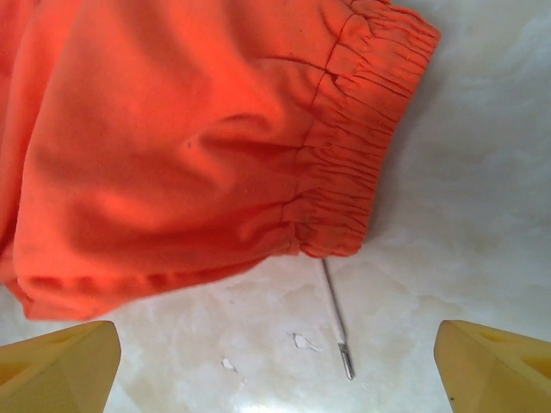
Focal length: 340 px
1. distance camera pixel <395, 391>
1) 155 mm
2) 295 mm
1
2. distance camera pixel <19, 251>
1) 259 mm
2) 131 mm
2
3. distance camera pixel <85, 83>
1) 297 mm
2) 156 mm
2
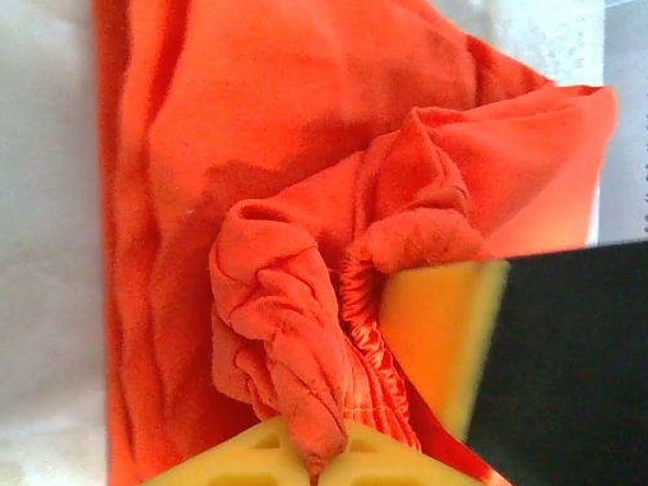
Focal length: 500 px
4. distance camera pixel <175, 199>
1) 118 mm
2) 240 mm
1
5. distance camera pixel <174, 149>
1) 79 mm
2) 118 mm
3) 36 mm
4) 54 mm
2
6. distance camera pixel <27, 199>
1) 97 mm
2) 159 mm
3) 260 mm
1
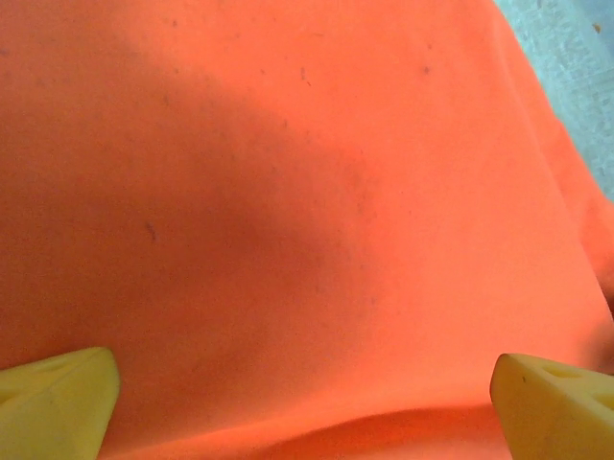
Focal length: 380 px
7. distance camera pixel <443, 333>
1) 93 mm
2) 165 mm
2
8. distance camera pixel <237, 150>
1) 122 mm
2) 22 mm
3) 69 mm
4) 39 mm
1
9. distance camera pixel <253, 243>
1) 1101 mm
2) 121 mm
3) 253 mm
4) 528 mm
2
